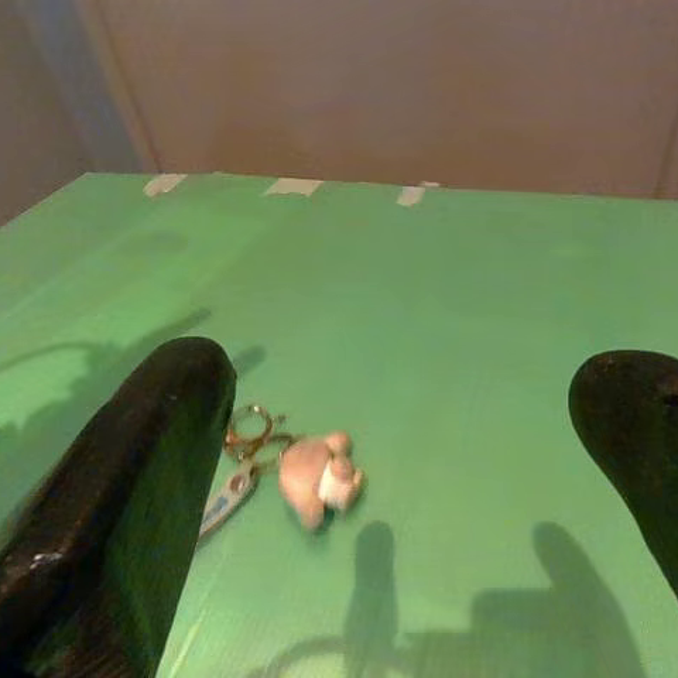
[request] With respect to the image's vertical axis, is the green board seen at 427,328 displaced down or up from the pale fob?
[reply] Up
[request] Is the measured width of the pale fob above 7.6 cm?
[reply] No
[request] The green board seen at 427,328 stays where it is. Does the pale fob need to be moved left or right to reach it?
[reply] Right
